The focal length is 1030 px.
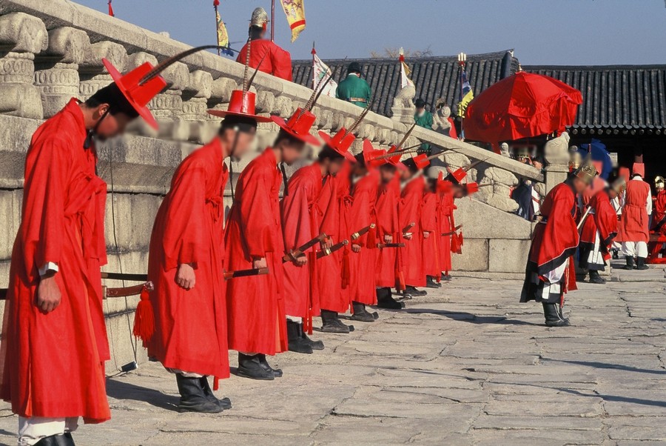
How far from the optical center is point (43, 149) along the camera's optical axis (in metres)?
4.59

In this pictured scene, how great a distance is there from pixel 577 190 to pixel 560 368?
2573mm

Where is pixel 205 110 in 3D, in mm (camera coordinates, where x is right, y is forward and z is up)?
(-1009, 8133, 886)

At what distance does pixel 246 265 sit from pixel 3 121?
6.97 ft

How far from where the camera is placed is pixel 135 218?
24.5ft

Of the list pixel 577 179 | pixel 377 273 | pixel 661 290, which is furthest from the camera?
pixel 661 290

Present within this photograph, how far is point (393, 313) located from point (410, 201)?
189 centimetres

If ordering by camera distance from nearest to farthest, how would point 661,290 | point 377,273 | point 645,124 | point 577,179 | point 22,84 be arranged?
point 22,84 < point 577,179 < point 377,273 < point 661,290 < point 645,124

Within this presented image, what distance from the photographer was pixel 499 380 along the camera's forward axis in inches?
290

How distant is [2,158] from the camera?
572 cm

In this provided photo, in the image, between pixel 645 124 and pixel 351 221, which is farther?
pixel 645 124

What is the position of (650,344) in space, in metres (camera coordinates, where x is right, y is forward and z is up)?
(2.87, 9.30, -1.10)

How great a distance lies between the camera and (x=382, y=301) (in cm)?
1236

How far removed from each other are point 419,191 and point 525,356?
514cm

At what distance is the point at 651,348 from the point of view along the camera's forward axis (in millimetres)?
9055

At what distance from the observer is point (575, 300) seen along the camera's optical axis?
13430 millimetres

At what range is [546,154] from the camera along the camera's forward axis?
5.25 m

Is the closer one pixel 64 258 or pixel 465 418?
pixel 64 258

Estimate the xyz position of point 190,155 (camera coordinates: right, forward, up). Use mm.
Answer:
(-839, 6059, 394)

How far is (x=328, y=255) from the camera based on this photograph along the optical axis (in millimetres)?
9758

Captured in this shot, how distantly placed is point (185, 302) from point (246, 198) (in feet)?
4.02

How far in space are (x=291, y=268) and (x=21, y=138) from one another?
3261 millimetres
